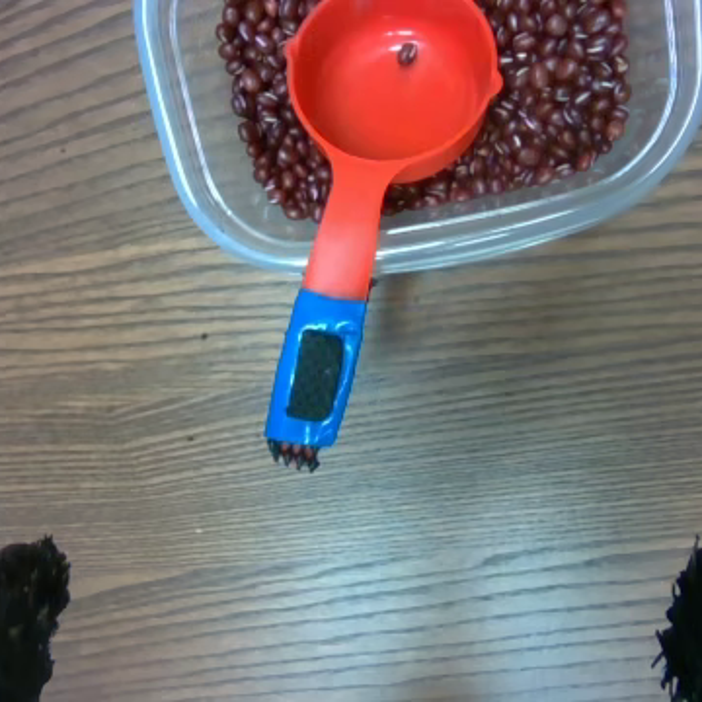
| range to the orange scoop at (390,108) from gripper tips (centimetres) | 15.3 |
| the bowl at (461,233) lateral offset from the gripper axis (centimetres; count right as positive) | 2.5 |
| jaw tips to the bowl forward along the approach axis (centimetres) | 11.8 |
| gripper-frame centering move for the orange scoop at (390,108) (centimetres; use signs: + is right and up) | (0.4, 5.7) |
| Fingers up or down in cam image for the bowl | up |
